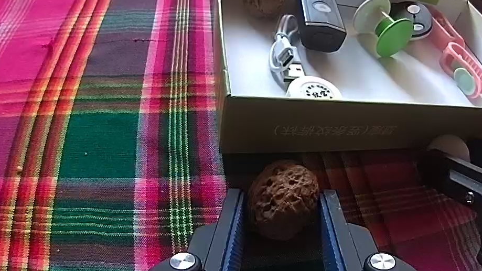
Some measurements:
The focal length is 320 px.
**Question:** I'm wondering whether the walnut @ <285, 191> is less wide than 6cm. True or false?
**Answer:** true

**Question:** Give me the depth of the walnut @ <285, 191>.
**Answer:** 11.2cm

